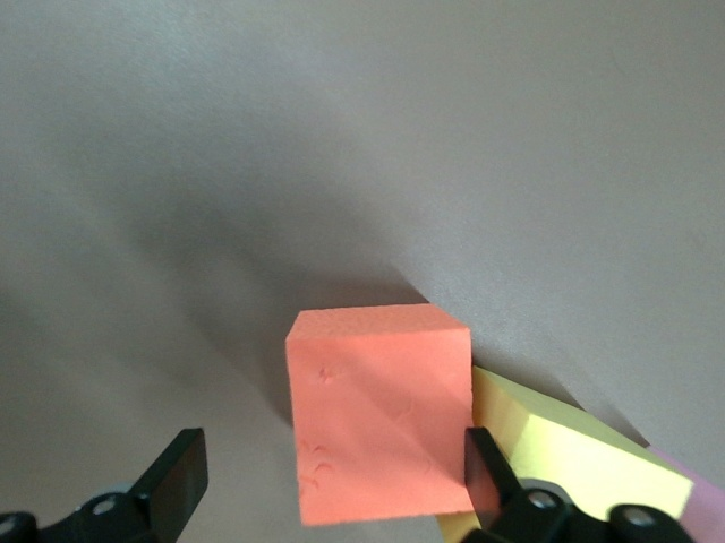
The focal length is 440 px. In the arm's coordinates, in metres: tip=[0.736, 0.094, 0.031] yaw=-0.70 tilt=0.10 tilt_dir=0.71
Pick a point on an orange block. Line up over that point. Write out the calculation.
Orange block: at (381, 373)
Going straight down, the gripper lands at: (336, 432)
Error right in the image: about 0.016 m
Error up in the image: about 0.028 m
Image right, in the arm's axes = (cos(yaw), sin(yaw)) = (cos(-0.70), sin(-0.70)) = (0.765, -0.644)
Image up, in the arm's axes = (-sin(yaw), cos(yaw)) = (0.644, 0.765)
Move = error right * image right + error up * image up = 0.016 * (0.765, -0.644) + 0.028 * (0.644, 0.765) = (0.030, 0.011) m
Goal = tip + move = (0.736, 0.094) + (0.030, 0.011) = (0.766, 0.105) m
Distance to move = sqrt(0.030^2 + 0.011^2) = 0.032 m
Already lined up (within 0.02 m)? 0.032 >= 0.02, so no
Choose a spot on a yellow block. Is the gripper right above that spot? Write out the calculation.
Yellow block: at (552, 441)
Going straight down, the gripper lands at: (336, 432)
Error right in the image: about 0.070 m
Error up in the image: about 0.005 m, after correcting for the viewing angle (in raw pixels, the point is below the landing spot)
Image right, in the arm's axes = (cos(yaw), sin(yaw)) = (cos(-0.70), sin(-0.70)) = (0.765, -0.644)
Image up, in the arm's axes = (-sin(yaw), cos(yaw)) = (0.644, 0.765)
Move = error right * image right + error up * image up = 0.070 * (0.765, -0.644) + 0.005 * (0.644, 0.765) = (0.057, -0.041) m
Goal = tip + move = (0.736, 0.094) + (0.057, -0.041) = (0.793, 0.053) m
Distance to move = sqrt(0.057^2 + (-0.041)^2) = 0.070 m
Lined up (within 0.02 m)? 0.070 >= 0.02, so no
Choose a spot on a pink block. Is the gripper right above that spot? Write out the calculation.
Pink block: at (704, 517)
Going straight down, the gripper lands at: (336, 432)
Error right in the image: about 0.170 m
Error up in the image: about -0.059 m
Image right, in the arm's axes = (cos(yaw), sin(yaw)) = (cos(-0.70), sin(-0.70)) = (0.765, -0.644)
Image up, in the arm's axes = (-sin(yaw), cos(yaw)) = (0.644, 0.765)
Move = error right * image right + error up * image up = 0.170 * (0.765, -0.644) + (-0.059) * (0.644, 0.765) = (0.092, -0.155) m
Goal = tip + move = (0.736, 0.094) + (0.092, -0.155) = (0.828, -0.061) m
Distance to move = sqrt(0.092^2 + (-0.155)^2) = 0.180 m
Lined up (within 0.02 m)? 0.180 >= 0.02, so no
